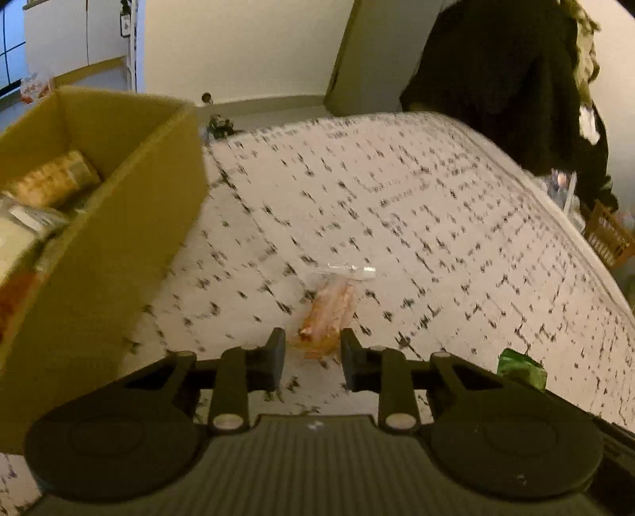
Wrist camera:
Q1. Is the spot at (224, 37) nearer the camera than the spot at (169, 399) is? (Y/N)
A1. N.

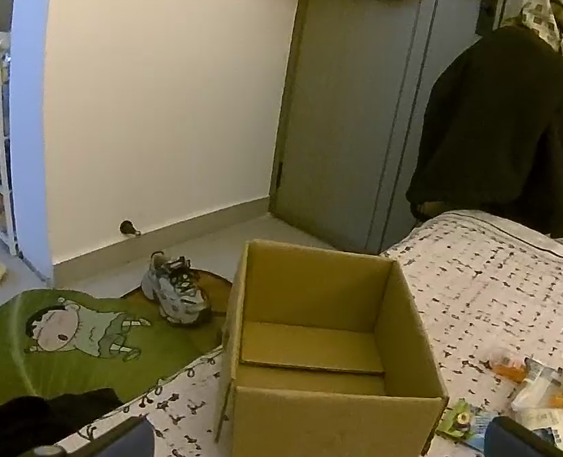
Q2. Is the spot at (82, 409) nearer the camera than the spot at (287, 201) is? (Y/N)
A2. Y.

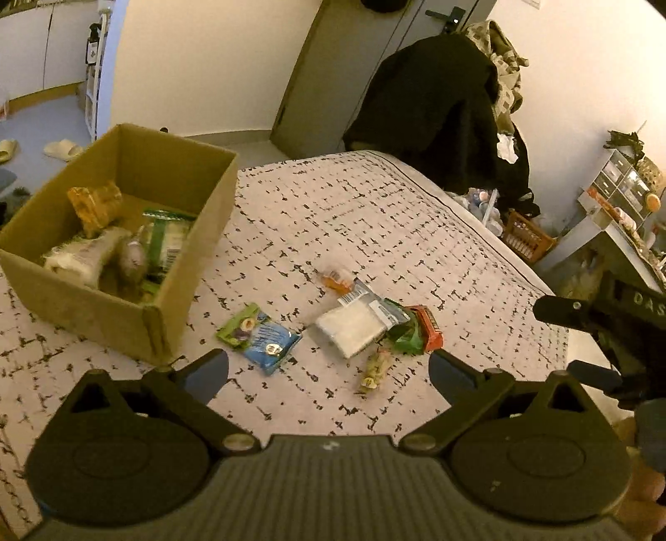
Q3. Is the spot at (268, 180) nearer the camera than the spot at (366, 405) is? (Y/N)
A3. N.

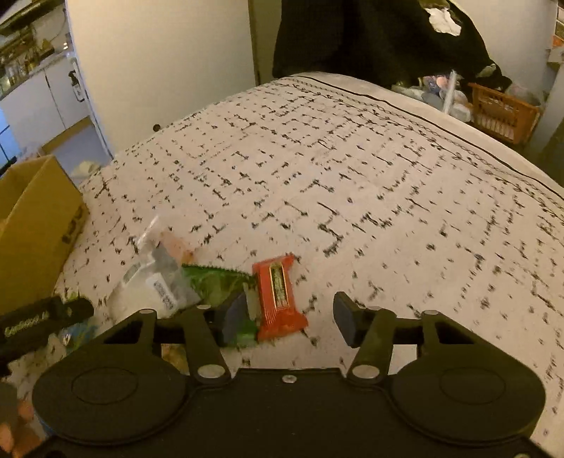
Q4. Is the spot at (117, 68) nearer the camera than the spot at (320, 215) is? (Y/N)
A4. N.

